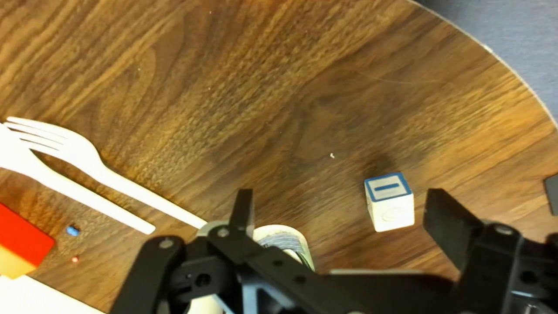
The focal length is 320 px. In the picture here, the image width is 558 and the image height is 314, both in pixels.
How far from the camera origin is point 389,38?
19.6cm

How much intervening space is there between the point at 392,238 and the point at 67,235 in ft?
0.93

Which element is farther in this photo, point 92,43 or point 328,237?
point 328,237

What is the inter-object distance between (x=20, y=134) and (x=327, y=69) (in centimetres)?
20.8

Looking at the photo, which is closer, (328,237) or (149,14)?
(149,14)

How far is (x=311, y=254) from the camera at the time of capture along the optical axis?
0.30m

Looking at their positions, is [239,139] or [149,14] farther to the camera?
[239,139]

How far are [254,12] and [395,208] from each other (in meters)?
0.16

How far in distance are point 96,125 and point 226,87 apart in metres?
0.09

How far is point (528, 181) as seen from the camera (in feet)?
0.85

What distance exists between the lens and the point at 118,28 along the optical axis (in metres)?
0.19

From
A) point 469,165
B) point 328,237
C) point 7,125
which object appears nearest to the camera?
point 7,125

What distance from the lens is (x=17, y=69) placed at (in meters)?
0.20

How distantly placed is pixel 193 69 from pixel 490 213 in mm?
269

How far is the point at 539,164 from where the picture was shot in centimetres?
25.0

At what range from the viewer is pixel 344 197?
0.864 feet

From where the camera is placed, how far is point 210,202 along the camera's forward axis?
0.26 metres

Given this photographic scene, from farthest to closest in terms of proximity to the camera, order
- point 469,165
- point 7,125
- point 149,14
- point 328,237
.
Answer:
point 328,237 > point 469,165 > point 7,125 > point 149,14

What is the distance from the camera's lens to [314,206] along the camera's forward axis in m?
0.27

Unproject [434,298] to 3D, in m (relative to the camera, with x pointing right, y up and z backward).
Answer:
(0.041, -0.038, -0.086)

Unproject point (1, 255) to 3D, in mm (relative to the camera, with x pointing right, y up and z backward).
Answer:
(-210, -73, -240)

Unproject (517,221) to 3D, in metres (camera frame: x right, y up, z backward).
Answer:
(0.209, -0.055, -0.283)

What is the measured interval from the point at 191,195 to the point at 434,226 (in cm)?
17.8
